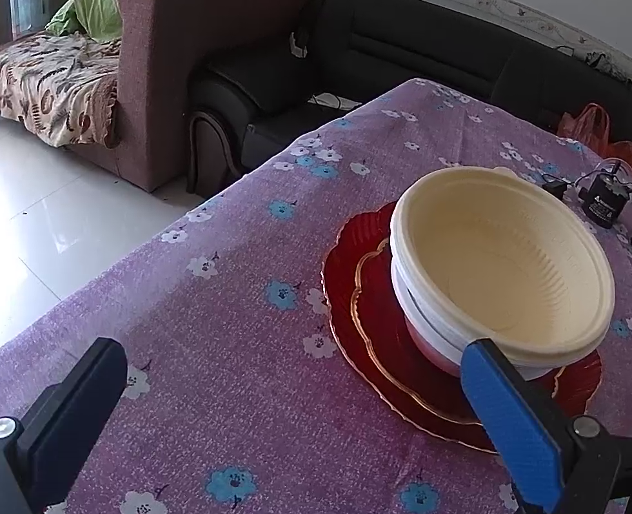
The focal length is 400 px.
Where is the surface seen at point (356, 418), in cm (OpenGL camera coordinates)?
(2.4, -9.3, -21.4)

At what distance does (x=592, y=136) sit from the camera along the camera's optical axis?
964mm

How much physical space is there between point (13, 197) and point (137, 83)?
2.680ft

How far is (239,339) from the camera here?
23.5 cm

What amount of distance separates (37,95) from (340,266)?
74.49 inches

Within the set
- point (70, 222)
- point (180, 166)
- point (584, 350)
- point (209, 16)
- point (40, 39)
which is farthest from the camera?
point (40, 39)

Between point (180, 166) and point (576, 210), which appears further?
point (180, 166)

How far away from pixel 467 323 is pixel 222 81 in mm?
1288

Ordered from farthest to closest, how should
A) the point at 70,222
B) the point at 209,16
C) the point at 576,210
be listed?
the point at 70,222 > the point at 209,16 > the point at 576,210

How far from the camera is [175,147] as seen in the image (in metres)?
1.417

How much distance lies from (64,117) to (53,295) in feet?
2.590

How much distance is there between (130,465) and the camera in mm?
162

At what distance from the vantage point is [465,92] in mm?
1361

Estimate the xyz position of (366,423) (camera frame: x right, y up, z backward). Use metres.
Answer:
(0.030, -0.095, -0.213)

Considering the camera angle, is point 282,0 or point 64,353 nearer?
point 64,353

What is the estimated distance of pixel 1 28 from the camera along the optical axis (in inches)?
69.30

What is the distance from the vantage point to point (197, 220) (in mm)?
304

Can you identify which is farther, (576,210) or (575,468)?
(576,210)

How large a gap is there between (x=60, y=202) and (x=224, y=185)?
0.709m

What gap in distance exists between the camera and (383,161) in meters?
0.419

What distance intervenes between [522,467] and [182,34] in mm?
1382

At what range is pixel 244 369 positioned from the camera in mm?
222

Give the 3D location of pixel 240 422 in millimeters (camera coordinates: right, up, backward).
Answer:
(-39, -89, -198)
